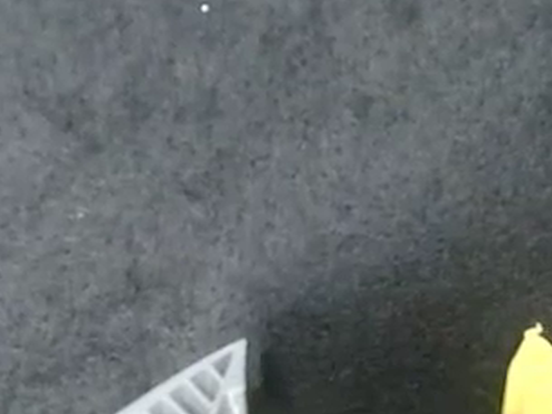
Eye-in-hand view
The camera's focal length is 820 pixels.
Q: Depth estimate for the spot at column 294, row 404, please.
Options: 10 inches | 5 inches
A: 5 inches
Q: Depth reading at the spot at column 256, row 409? A rough figure will do.
A: 5 inches
Q: How far off is the spot at column 185, row 62 from the spot at column 248, row 349? A rough figure will do.
A: 2 inches
